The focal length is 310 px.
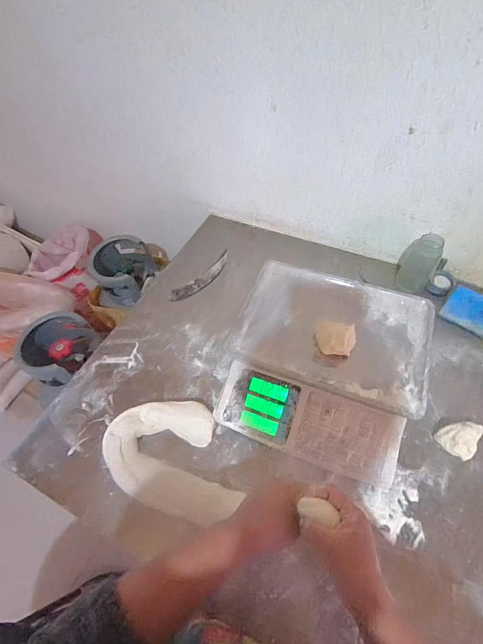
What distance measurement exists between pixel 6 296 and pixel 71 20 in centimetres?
83.7

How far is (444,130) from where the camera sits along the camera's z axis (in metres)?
0.552

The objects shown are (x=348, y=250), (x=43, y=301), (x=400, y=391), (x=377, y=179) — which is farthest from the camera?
(x=43, y=301)

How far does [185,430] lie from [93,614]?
11.51 inches

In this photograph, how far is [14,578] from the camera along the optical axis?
4.929 ft

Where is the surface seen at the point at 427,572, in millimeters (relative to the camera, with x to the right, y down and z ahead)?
(274, 368, 451)

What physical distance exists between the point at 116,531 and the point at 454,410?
0.645m

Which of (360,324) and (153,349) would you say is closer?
(360,324)

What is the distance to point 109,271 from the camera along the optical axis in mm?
1039

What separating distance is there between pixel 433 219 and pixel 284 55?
45.0 centimetres

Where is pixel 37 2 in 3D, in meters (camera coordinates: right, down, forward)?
(-0.501, -0.786, 0.753)

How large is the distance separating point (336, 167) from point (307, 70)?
0.192 metres

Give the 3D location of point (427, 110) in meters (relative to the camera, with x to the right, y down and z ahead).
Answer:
(0.328, -0.373, 0.541)

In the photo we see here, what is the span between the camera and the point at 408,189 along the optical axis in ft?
2.149

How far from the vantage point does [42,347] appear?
0.892m

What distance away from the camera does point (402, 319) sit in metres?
0.582

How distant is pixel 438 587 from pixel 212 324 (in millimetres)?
590

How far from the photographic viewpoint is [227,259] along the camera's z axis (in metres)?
0.836

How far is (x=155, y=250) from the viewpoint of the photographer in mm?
1284

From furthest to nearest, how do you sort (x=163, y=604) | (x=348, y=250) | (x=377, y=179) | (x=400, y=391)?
1. (x=348, y=250)
2. (x=377, y=179)
3. (x=400, y=391)
4. (x=163, y=604)

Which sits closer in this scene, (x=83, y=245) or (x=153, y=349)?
(x=153, y=349)

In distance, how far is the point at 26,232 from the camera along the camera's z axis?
68.30 inches

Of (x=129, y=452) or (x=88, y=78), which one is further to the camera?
(x=88, y=78)
